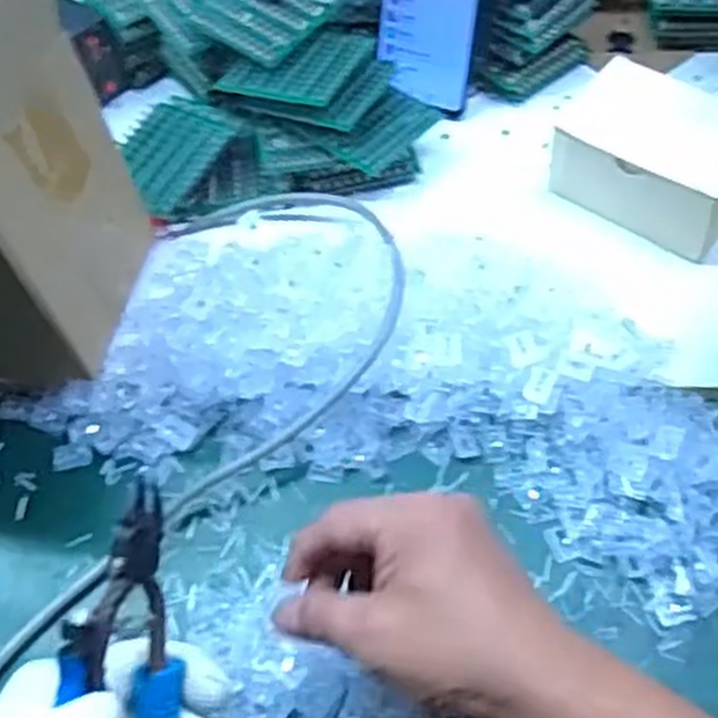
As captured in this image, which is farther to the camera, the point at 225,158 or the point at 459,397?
the point at 225,158

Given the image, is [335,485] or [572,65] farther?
[572,65]

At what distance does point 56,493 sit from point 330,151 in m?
0.28

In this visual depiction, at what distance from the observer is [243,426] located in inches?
22.46

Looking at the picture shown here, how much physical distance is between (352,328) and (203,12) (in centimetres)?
27.7

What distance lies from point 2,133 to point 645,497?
39.2cm

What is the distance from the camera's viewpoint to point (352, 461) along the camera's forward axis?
0.56m

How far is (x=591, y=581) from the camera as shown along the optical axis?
506 mm

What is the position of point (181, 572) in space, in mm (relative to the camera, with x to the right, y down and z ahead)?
(-99, 119, 536)

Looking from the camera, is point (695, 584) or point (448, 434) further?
point (448, 434)

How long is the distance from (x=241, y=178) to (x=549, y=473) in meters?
0.31

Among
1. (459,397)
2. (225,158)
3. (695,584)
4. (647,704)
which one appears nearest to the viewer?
(647,704)

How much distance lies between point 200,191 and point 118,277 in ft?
0.30

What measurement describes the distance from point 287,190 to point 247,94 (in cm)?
7.2

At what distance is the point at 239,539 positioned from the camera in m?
0.54

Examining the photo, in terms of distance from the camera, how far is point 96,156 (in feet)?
1.83

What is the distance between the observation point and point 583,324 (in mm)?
554

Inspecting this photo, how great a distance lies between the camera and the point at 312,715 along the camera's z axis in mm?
469

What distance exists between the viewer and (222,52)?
0.65m

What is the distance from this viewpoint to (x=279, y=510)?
54.8 cm

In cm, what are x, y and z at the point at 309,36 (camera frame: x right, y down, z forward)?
(-3.5, -22.9, 64.2)

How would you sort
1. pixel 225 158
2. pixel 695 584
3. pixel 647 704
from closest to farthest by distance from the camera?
pixel 647 704, pixel 695 584, pixel 225 158

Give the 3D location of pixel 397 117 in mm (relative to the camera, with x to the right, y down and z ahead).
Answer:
(27, -171, 641)
